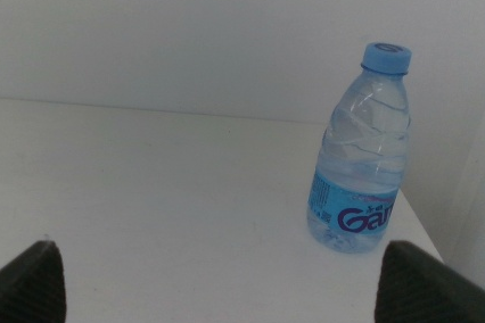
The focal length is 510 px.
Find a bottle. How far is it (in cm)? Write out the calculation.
Position in the image: (362, 154)
Edge pixels: (342, 250), (387, 45)
Size in pixels = √((387 - 342)² + (250 - 45)²) = 210 px
True size ≈ 16.2 cm
Distance = focal length · true size / size in pixels = 510 · 16.2 / 210 = 39.3 cm
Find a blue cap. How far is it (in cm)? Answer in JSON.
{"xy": [385, 60], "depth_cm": 34.2}
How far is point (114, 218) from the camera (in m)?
0.433
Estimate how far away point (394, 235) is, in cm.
44.3
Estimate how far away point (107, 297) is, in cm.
35.2
